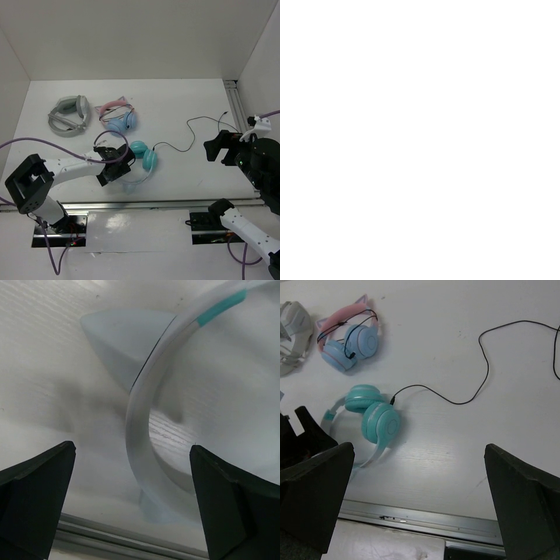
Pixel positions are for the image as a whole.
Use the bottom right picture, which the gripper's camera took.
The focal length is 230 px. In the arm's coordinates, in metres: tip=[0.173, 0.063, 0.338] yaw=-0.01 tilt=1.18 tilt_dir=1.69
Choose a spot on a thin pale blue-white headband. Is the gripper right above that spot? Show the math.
Thin pale blue-white headband: pixel (377, 452)
Where the gripper would land: (474, 475)
Error right in the picture ≈ -0.198 m
Error up in the picture ≈ 0.047 m
Picture right, in the arm's axes = (cos(yaw), sin(yaw)) = (cos(-0.01), sin(-0.01)) = (1.000, -0.010)
Picture up, in the arm's axes = (-sin(yaw), cos(yaw)) = (0.010, 1.000)
Move = error right × picture right + error up × picture up = -0.198 × (1.000, -0.010) + 0.047 × (0.010, 1.000) = (-0.198, 0.049) m
Goal = tip + move = (0.173, 0.063) + (-0.198, 0.049) = (-0.025, 0.112) m
Distance to move = √((-0.198)² + 0.049²) = 0.204 m
Lined up (within 0.02 m)? 0.204 ≥ 0.02, so no
